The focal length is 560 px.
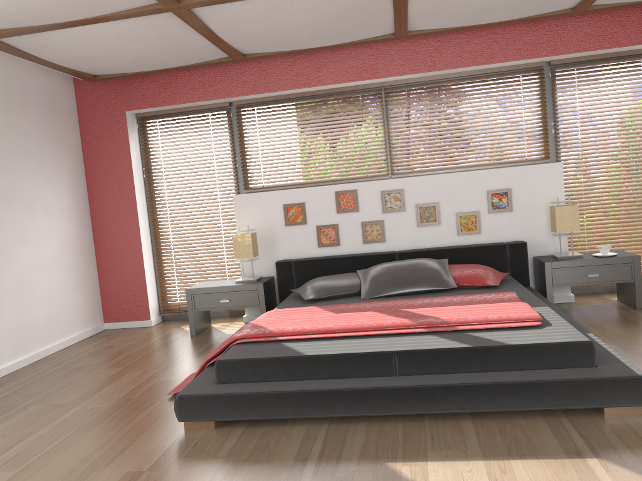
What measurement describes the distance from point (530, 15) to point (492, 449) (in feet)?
11.5

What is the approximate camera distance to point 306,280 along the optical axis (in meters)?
4.91

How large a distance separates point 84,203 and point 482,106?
3878 millimetres

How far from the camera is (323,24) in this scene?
396cm

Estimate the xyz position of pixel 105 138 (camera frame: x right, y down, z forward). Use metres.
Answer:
(-2.09, -0.99, 5.39)

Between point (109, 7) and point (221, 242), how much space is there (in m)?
2.62

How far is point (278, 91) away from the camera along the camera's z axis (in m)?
5.10

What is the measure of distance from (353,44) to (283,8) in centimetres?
122

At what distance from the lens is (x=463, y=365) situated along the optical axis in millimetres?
2665

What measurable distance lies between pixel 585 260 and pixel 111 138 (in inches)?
172

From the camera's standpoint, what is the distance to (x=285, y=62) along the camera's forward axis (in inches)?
199

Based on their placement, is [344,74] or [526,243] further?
[344,74]

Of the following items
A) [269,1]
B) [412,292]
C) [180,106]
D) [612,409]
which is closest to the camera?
[612,409]

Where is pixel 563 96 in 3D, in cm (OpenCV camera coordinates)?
(213, -126, 489)

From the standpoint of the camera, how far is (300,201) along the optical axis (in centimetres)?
505

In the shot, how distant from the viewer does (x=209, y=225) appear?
18.0ft

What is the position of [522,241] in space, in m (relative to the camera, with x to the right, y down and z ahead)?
(1.69, 0.01, 4.66)

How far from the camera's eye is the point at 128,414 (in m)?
3.08

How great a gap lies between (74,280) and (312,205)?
231 cm

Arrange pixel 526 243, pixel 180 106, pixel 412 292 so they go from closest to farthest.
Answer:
1. pixel 412 292
2. pixel 526 243
3. pixel 180 106

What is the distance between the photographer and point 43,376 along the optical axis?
158 inches

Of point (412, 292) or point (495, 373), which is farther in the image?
point (412, 292)

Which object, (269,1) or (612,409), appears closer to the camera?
(612,409)
